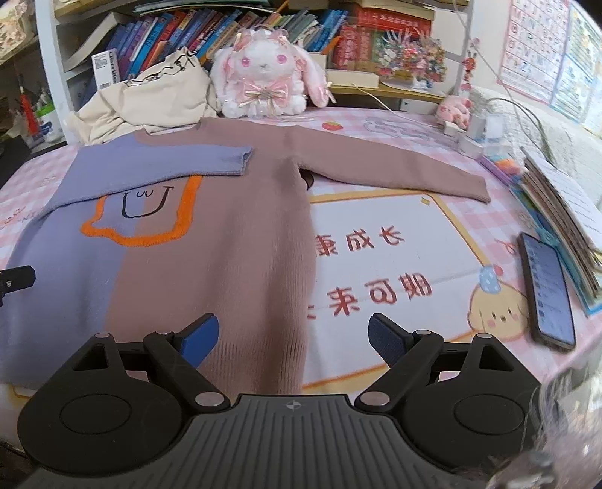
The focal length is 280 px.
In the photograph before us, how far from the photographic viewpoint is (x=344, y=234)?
0.274 m

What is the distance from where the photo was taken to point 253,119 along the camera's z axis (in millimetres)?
465

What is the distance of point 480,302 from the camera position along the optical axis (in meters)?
0.219

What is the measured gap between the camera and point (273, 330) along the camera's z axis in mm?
193

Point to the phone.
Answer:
(545, 285)

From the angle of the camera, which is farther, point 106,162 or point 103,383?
point 106,162

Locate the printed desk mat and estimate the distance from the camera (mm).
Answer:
(391, 263), 250 mm

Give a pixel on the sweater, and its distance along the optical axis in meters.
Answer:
(211,240), 0.252 meters

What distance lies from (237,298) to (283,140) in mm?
273

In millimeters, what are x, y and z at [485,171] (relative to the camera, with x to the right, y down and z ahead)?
(340, -140, 392)

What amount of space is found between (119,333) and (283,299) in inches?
5.30

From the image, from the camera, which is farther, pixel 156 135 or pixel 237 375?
pixel 156 135

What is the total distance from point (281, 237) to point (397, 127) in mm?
380

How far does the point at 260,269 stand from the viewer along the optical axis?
230mm

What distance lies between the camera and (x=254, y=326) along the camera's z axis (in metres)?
0.195

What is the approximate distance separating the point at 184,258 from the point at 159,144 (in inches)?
10.39

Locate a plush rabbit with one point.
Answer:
(267, 78)

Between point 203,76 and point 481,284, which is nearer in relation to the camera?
point 481,284

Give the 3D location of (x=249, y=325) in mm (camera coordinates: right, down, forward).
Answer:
(-31, 53, 196)

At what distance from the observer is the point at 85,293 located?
0.668ft

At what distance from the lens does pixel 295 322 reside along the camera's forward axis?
197mm
